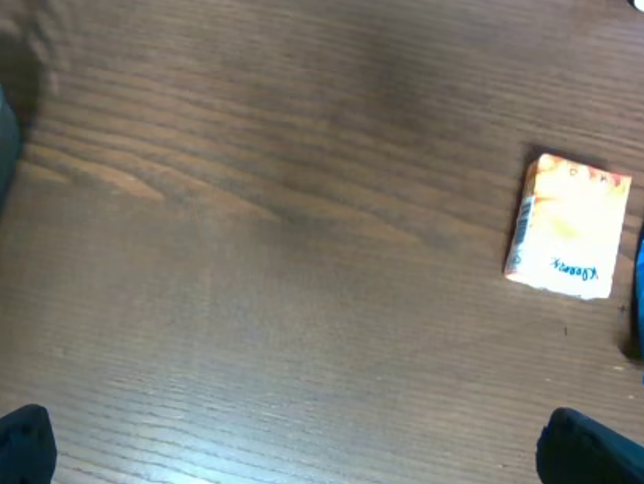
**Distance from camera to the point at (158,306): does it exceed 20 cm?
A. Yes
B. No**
A. Yes

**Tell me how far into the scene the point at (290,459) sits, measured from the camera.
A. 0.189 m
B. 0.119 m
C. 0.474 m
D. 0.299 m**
D. 0.299 m

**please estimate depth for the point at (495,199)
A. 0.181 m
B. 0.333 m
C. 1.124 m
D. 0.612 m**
B. 0.333 m

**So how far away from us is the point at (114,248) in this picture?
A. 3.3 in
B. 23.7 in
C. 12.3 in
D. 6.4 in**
C. 12.3 in

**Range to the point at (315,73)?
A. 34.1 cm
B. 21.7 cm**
A. 34.1 cm

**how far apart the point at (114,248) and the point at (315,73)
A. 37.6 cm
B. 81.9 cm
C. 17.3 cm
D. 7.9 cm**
C. 17.3 cm

